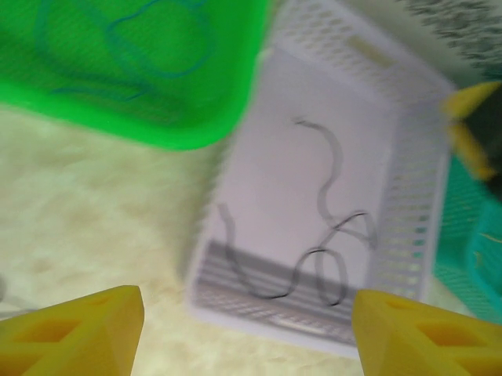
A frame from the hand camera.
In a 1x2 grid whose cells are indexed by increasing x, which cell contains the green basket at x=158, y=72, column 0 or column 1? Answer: column 0
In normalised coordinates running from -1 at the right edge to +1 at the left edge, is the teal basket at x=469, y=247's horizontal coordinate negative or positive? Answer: negative
